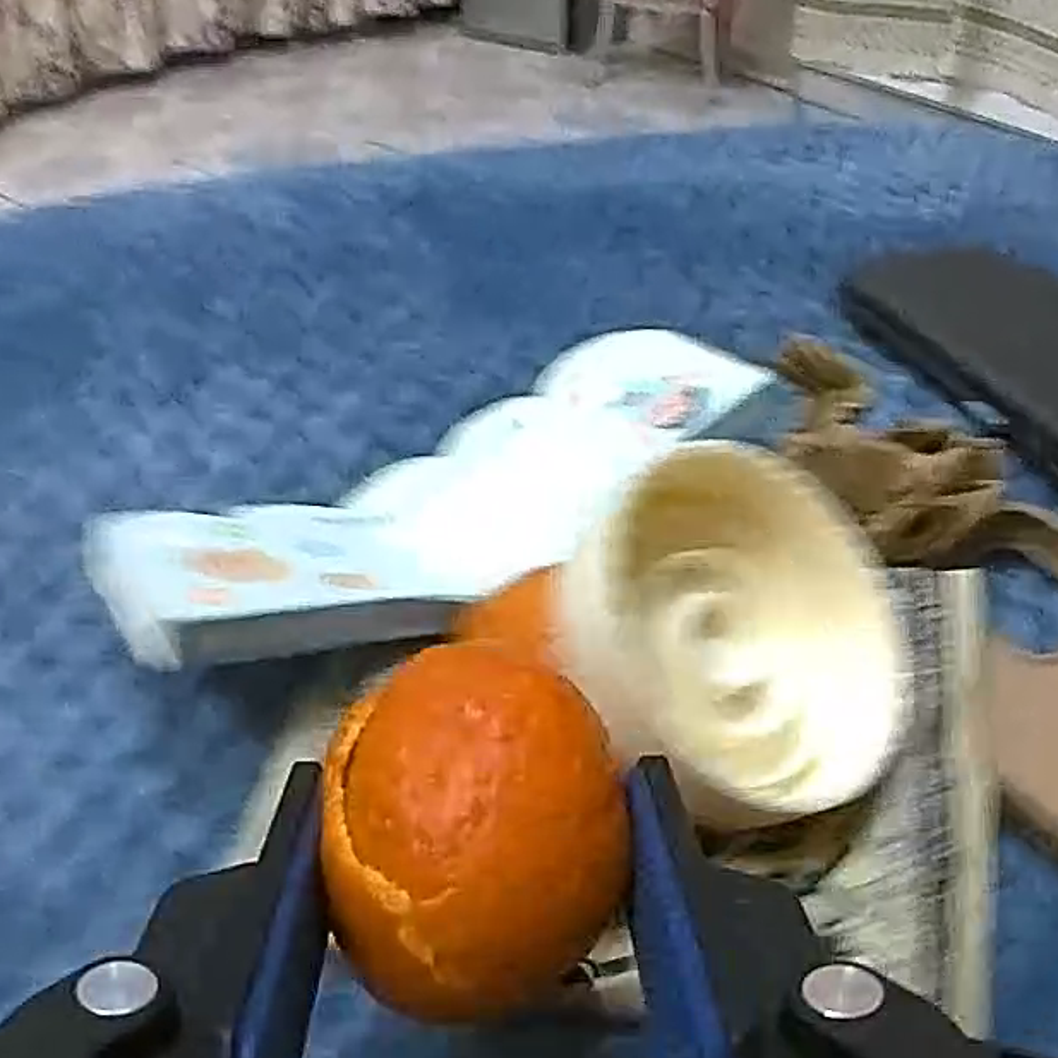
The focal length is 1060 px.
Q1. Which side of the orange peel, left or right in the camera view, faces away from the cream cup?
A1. left

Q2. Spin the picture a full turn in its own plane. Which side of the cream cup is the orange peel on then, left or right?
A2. left

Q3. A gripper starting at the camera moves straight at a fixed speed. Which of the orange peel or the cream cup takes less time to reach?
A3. the orange peel

